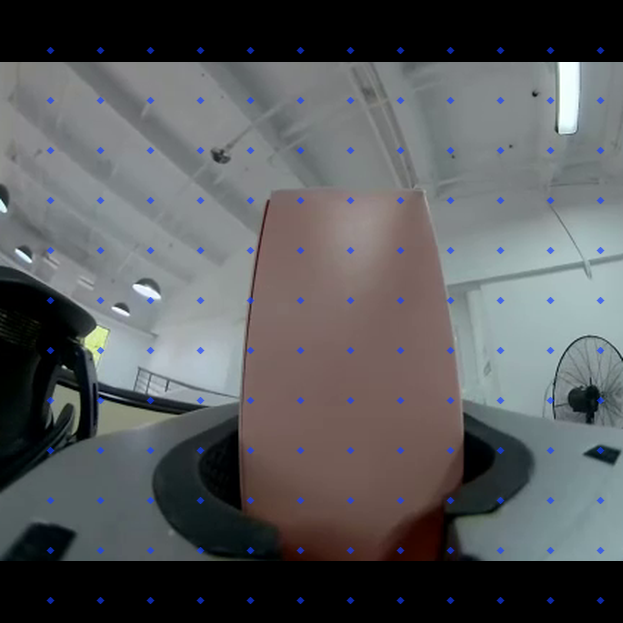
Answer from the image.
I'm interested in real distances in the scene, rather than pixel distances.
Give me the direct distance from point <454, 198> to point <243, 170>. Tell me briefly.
The 3D distance between point <454, 198> and point <243, 170> comes to 2.76 metres.
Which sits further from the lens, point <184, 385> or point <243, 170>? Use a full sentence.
When point <243, 170> and point <184, 385> are compared by camera distance, the farther is point <184, 385>.
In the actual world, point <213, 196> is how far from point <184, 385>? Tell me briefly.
The estimated distance from point <184, 385> to point <213, 196> is 3.34 metres.
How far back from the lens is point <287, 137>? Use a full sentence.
Seen from the camera, point <287, 137> lies at a depth of 2.03 metres.
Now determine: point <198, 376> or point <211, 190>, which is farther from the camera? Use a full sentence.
Checking point <198, 376> against point <211, 190>, the farther from the camera turns out to be point <198, 376>.
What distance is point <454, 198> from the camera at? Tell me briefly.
The camera sees point <454, 198> at a depth of 1.93 metres.
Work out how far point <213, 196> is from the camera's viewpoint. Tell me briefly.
The distance between the lens and point <213, 196> is 2.93 metres.
